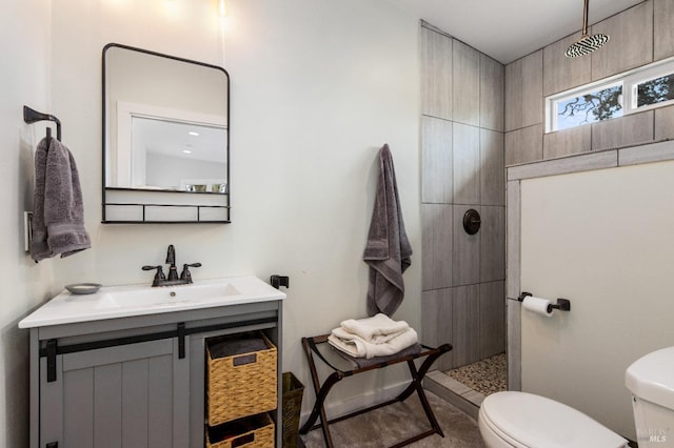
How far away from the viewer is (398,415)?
7.02 ft

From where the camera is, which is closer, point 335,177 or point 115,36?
point 115,36

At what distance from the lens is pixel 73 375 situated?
1.12 meters

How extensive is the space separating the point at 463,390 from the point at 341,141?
1983 mm

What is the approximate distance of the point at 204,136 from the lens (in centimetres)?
173

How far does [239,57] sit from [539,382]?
2517 mm

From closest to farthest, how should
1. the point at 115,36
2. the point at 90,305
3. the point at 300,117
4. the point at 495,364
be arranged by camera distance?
the point at 90,305
the point at 115,36
the point at 300,117
the point at 495,364

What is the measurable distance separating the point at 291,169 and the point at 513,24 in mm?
2165

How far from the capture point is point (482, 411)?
1399 millimetres

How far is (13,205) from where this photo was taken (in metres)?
1.15

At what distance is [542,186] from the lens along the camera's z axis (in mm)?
1740

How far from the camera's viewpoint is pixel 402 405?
7.47 ft

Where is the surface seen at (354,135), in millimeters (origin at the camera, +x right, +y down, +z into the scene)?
(122, -624, 2213)

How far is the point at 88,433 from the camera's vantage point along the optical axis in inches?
44.8

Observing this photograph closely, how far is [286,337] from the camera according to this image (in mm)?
1963

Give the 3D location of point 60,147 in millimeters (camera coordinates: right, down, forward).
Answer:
(-1094, -302, 1249)

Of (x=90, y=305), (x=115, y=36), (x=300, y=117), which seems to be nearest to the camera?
(x=90, y=305)

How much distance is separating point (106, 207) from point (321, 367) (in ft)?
5.06

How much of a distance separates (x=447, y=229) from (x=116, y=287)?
232 centimetres

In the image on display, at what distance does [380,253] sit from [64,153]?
5.67 feet

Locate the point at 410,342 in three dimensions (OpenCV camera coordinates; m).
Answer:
(0.43, 0.69, 1.85)

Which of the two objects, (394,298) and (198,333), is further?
(394,298)

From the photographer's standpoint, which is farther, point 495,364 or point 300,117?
point 495,364
